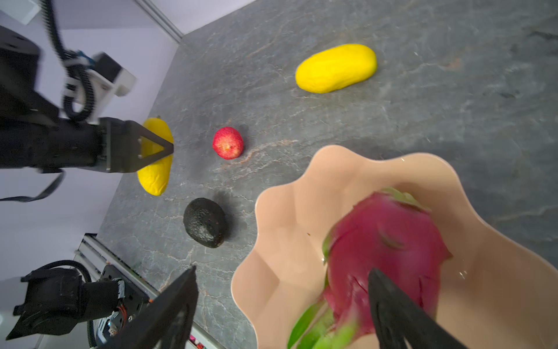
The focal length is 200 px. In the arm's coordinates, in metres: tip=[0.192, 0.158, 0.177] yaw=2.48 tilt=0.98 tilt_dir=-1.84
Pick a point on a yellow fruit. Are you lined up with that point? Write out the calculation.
Yellow fruit: at (345, 64)
Going straight down, the gripper lands at: (332, 270)
Error right in the image ≈ 0.035 m
Error up in the image ≈ 0.241 m
Image right, in the arm's axes = (cos(yaw), sin(yaw)) = (cos(2.48), sin(2.48)) = (-0.789, 0.614)
Image up, in the arm's axes = (-sin(yaw), cos(yaw)) = (-0.614, -0.789)
Move = error right * image right + error up * image up = 0.035 * (-0.789, 0.614) + 0.241 * (-0.614, -0.789) = (-0.176, -0.169) m
Goal = tip + move = (0.192, 0.158) + (-0.176, -0.169) = (0.016, -0.011) m
Distance to move = sqrt((-0.176)^2 + (-0.169)^2) = 0.244 m
Lined up (within 0.02 m)? 0.244 >= 0.02, so no
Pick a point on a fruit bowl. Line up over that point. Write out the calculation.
Fruit bowl: at (498, 290)
Going straight down, the gripper lands at: (332, 270)
Error right in the image ≈ 0.110 m
Error up in the image ≈ -0.012 m
Image right, in the arm's axes = (cos(yaw), sin(yaw)) = (cos(2.48), sin(2.48)) = (-0.789, 0.614)
Image up, in the arm's axes = (-sin(yaw), cos(yaw)) = (-0.614, -0.789)
Move = error right * image right + error up * image up = 0.110 * (-0.789, 0.614) + (-0.012) * (-0.614, -0.789) = (-0.079, 0.077) m
Goal = tip + move = (0.192, 0.158) + (-0.079, 0.077) = (0.113, 0.235) m
Distance to move = sqrt((-0.079)^2 + 0.077^2) = 0.110 m
Lined up before moving (within 0.02 m)? 0.110 >= 0.02, so no
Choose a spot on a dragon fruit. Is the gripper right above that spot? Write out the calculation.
Dragon fruit: at (386, 236)
Going straight down, the gripper lands at: (332, 270)
Error right in the image ≈ 0.046 m
Error up in the image ≈ 0.022 m
Image right, in the arm's axes = (cos(yaw), sin(yaw)) = (cos(2.48), sin(2.48)) = (-0.789, 0.614)
Image up, in the arm's axes = (-sin(yaw), cos(yaw)) = (-0.614, -0.789)
Move = error right * image right + error up * image up = 0.046 * (-0.789, 0.614) + 0.022 * (-0.614, -0.789) = (-0.050, 0.011) m
Goal = tip + move = (0.192, 0.158) + (-0.050, 0.011) = (0.142, 0.169) m
Distance to move = sqrt((-0.050)^2 + 0.011^2) = 0.051 m
Lined up (within 0.02 m)? 0.051 >= 0.02, so no
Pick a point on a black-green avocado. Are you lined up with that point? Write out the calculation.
Black-green avocado: at (206, 226)
Going straight down, the gripper lands at: (332, 270)
Error right in the image ≈ -0.197 m
Error up in the image ≈ 0.052 m
Image right, in the arm's axes = (cos(yaw), sin(yaw)) = (cos(2.48), sin(2.48)) = (-0.789, 0.614)
Image up, in the arm's axes = (-sin(yaw), cos(yaw)) = (-0.614, -0.789)
Move = error right * image right + error up * image up = -0.197 * (-0.789, 0.614) + 0.052 * (-0.614, -0.789) = (0.124, -0.162) m
Goal = tip + move = (0.192, 0.158) + (0.124, -0.162) = (0.316, -0.004) m
Distance to move = sqrt(0.124^2 + (-0.162)^2) = 0.204 m
Lined up (within 0.02 m)? 0.204 >= 0.02, so no
